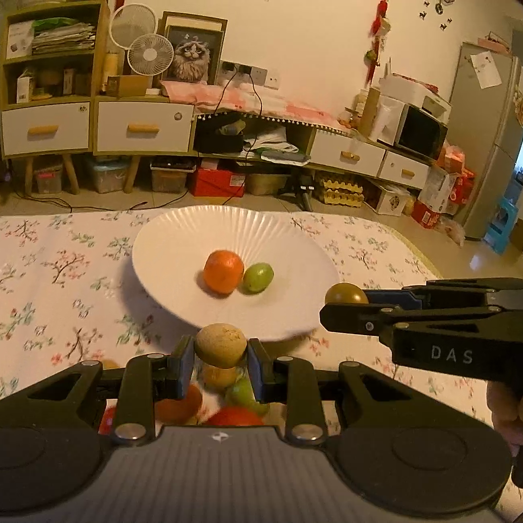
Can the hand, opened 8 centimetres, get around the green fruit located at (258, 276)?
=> yes
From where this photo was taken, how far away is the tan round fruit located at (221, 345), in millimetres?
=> ~143 millimetres
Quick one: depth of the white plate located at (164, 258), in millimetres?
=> ~295 millimetres
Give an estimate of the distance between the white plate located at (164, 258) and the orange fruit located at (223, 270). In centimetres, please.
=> ~6.2 centimetres
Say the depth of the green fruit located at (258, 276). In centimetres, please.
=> ~29.8 centimetres
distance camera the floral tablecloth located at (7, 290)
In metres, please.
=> ~0.252 metres
